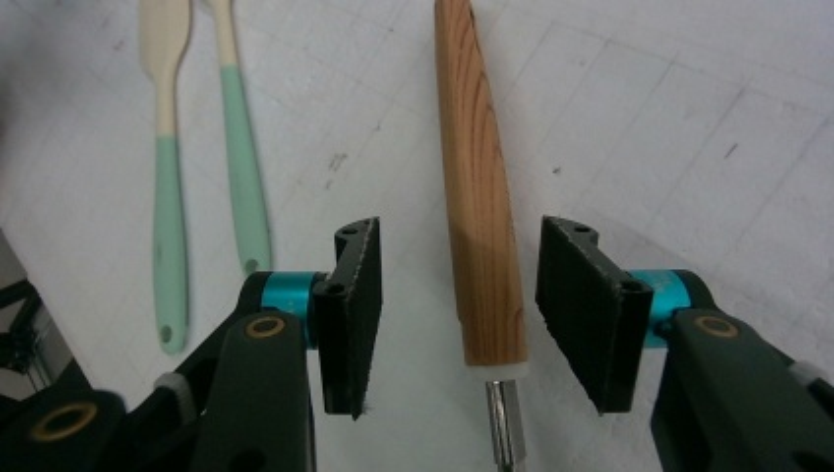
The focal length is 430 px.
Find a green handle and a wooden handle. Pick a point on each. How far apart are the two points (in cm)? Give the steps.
Green handle: at (170, 225), depth ~ 19.5 cm
Wooden handle: at (484, 260), depth ~ 11.6 cm
Difference across the image ~ 13.2 cm
Depth difference = 19.5 - 11.6 = 7.9 cm
Total distance = sqrt(difference across the image**2 + depth difference**2) = sqrt(13.2**2 + 7.9**2) = 15.4 cm
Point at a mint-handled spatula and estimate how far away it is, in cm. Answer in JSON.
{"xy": [170, 32], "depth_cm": 22.7}
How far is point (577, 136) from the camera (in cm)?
12.9
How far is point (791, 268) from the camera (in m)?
0.102
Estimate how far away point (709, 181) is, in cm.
11.2
